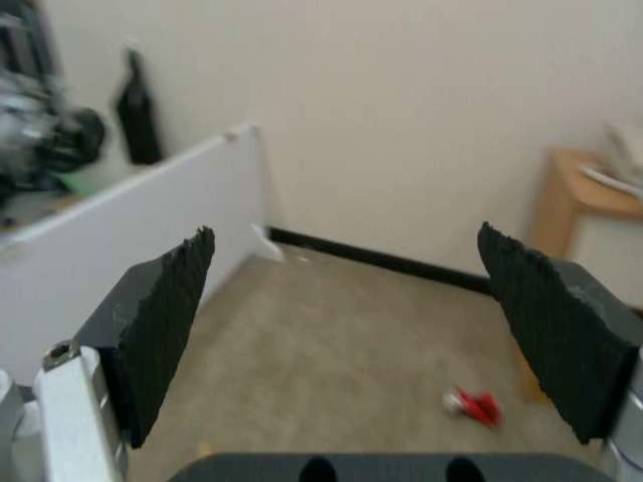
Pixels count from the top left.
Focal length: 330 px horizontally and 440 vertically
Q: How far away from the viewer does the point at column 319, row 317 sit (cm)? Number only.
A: 112.9
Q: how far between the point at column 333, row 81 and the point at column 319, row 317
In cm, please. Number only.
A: 62.6
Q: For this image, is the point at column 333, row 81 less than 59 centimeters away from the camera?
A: No.
